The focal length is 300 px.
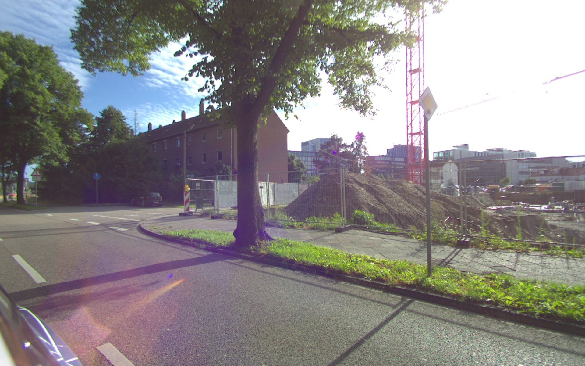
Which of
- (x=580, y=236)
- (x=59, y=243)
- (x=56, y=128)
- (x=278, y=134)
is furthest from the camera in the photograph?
(x=278, y=134)

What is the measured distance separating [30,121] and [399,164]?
123 ft

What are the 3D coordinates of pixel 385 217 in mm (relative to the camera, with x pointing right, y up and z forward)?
(4645, -1622, 14485)

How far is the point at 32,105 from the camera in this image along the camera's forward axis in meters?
29.6

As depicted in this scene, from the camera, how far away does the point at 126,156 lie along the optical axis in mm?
31838

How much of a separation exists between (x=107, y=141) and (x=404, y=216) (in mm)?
37763

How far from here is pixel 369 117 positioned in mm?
11359

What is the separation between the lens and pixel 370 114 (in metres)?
11.3

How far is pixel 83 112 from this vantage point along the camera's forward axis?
115 feet

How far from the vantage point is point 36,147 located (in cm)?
3061

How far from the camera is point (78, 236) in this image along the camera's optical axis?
9.64 meters

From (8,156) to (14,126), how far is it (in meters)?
4.27

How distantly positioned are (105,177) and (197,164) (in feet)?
36.9

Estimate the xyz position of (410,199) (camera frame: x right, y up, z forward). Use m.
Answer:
(6.96, -0.96, 17.24)

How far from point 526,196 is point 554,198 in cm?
1647

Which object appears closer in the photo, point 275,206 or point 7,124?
point 275,206

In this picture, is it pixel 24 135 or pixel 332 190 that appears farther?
pixel 24 135

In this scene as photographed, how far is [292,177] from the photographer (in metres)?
11.0

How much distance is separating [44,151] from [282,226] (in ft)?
106

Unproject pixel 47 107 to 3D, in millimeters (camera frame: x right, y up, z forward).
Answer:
(-24657, 7445, 31184)

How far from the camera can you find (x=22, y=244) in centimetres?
808

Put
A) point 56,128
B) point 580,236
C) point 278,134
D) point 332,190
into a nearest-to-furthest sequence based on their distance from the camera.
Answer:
point 332,190
point 580,236
point 56,128
point 278,134

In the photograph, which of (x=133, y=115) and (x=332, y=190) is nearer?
(x=332, y=190)
